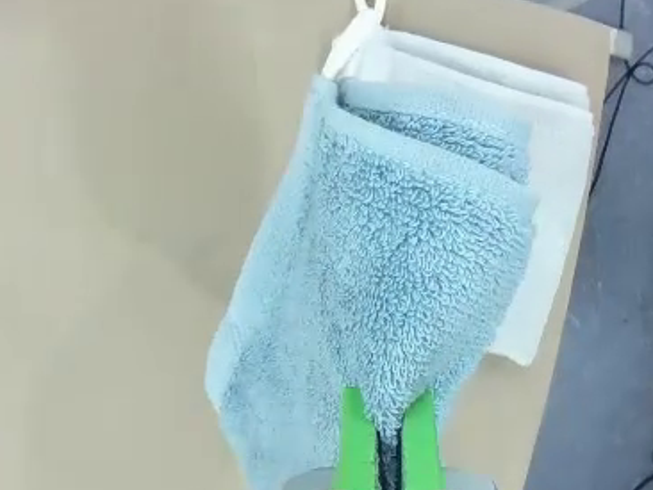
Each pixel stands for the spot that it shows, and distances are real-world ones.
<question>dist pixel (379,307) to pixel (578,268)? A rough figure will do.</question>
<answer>137 centimetres</answer>
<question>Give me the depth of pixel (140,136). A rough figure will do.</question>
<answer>40 centimetres</answer>
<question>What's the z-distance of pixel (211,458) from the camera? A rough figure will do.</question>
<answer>43 centimetres</answer>
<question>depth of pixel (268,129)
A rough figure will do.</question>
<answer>40 centimetres</answer>
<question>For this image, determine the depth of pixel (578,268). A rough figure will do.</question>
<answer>138 centimetres</answer>
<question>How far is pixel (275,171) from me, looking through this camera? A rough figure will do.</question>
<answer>41 centimetres</answer>
